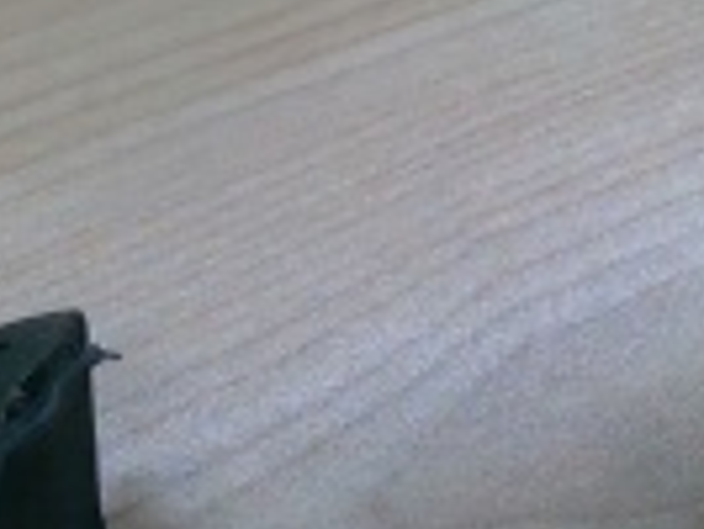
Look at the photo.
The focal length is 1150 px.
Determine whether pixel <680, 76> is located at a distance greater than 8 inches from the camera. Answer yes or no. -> no
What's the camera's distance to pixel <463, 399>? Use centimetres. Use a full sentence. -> The camera sees pixel <463, 399> at a depth of 11.6 centimetres.
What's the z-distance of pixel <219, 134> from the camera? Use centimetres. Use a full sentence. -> In camera coordinates, pixel <219, 134> has a depth of 13.4 centimetres.
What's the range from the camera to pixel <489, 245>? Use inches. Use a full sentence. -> The estimated depth of pixel <489, 245> from the camera is 5.0 inches.
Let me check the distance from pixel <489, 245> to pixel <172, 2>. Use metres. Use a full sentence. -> The distance separating pixel <489, 245> and pixel <172, 2> is roughly 0.052 metres.
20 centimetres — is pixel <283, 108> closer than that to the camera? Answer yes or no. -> yes
